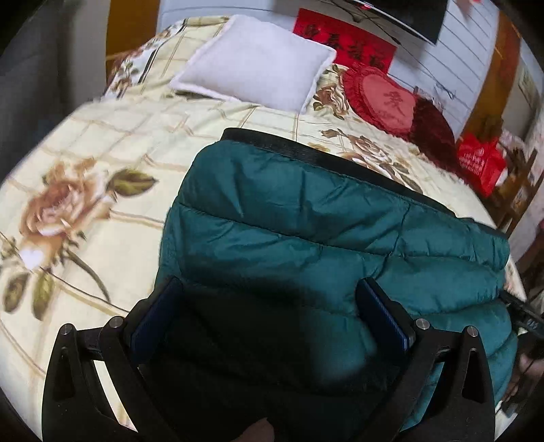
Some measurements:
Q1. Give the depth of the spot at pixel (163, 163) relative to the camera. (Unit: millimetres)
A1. 253 millimetres.

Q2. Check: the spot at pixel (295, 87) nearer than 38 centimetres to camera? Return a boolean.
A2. False

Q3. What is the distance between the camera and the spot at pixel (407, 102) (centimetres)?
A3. 70.8 centimetres.

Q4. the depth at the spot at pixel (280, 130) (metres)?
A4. 0.393 metres.

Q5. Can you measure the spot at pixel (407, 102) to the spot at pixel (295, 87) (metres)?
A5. 0.645 metres.

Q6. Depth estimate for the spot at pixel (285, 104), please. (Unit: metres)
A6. 0.502 metres.

